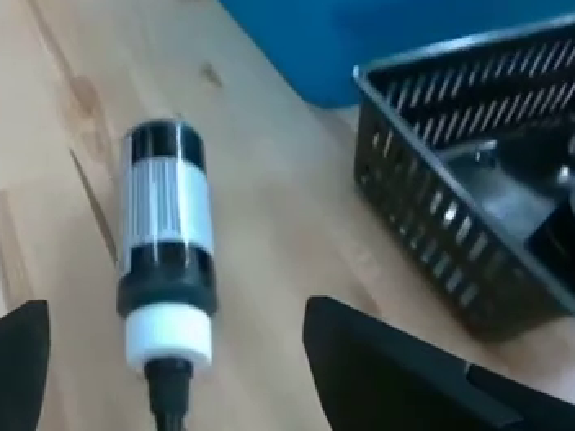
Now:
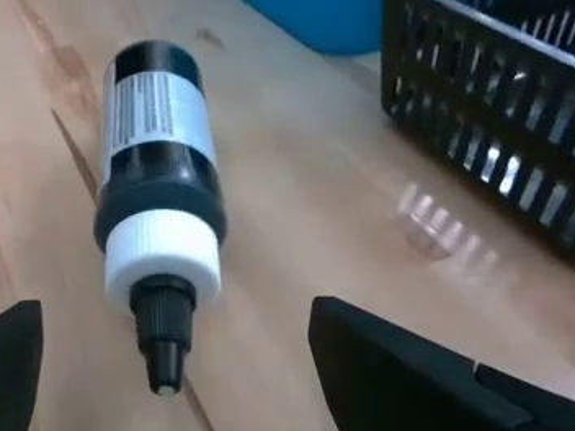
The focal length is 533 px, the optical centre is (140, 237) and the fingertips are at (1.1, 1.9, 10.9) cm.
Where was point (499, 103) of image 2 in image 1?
[438, 217]
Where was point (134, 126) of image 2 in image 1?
[149, 221]
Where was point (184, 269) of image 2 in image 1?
[186, 354]
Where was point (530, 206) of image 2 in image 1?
[453, 289]
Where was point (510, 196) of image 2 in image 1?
[440, 278]
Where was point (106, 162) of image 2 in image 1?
[125, 243]
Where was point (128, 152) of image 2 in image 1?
[144, 248]
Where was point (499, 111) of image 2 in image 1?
[437, 222]
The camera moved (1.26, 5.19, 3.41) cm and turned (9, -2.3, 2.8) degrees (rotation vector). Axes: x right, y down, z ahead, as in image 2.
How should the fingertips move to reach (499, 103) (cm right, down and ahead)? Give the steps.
Match in image 1: (438, 217)
Lens distortion: small
Corrected for the turn = (438, 217) rotated by (-9, 2.3, -2.8) degrees = (469, 286)
Shift in y = 286 - 103 = 183 px
Pixels from centre = 286 - 237 = 49 px
Depth = (focal length * move down - pixels from centre * move ahead) / shift = (533 * 5.19 - 49 * 3.41) / 183 = (2766.27 - 167.09) / 183 = 2599.18 / 183 = 14.2 cm
Right of the camera = (x - centre x) * depth / focal length = (499 - 140) * 14.2 / 533 = 9.6 cm
Down from the camera = (y - centre y) * depth / focal length = (103 - 237) * 14.2 / 533 = -3.6 cm
From the fingertips = (right, down, depth) - fingertips = (9.6, -3.6, 14.2) - (1.1, 1.9, 10.9) = (8.5, -5.5, 3.3) cm
Between the fingers? no
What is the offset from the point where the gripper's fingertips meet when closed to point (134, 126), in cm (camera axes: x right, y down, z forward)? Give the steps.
Match in image 1: (149, 221)
Lens distortion: small
Corrected for the turn = (149, 221) rotated by (-9, 2.3, -2.8) degrees = (172, 304)
Shift in y = 304 - 126 = 178 px
Pixels from centre = 304 - 237 = 67 px
Depth = (focal length * move down - pixels from centre * move ahead) / shift = (533 * 5.19 - 67 * 3.41) / 178 = (2766.27 - 228.47) / 178 = 2537.8 / 178 = 14.3 cm
Right of the camera = (x - centre x) * depth / focal length = (134 - 140) * 14.3 / 533 = -0.2 cm
Down from the camera = (y - centre y) * depth / focal length = (126 - 237) * 14.3 / 533 = -3.0 cm
From the fingertips = (right, down, depth) - fingertips = (-0.2, -3.0, 14.3) - (1.1, 1.9, 10.9) = (-1.3, -4.9, 3.4) cm
Between the fingers? no
